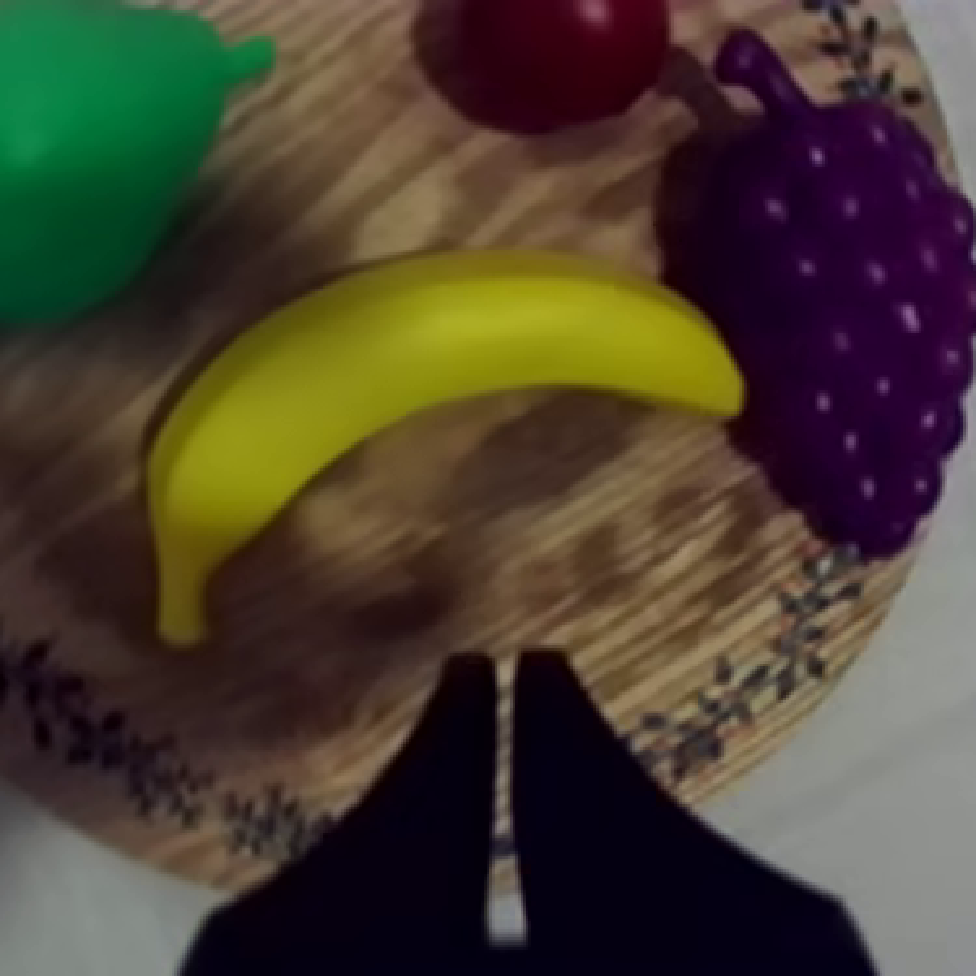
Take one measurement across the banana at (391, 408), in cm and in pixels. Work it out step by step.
Real span: about 12.9 cm
Edges: (153, 510), (667, 291)
Span in the image = sqrt((667 - 153)^2 + (510 - 291)^2) = 559 px
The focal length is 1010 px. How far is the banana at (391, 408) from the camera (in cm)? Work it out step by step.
Distance from the camera = focal length * real span / span in the image = 1010 * 12.9 / 559 = 23.3 cm
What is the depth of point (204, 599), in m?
0.24
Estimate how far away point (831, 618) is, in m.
0.29
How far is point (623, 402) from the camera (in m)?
0.27
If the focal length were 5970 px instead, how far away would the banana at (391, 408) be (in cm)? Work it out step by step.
Distance from the camera = focal length * real span / span in the image = 5970 * 12.9 / 559 = 137.8 cm
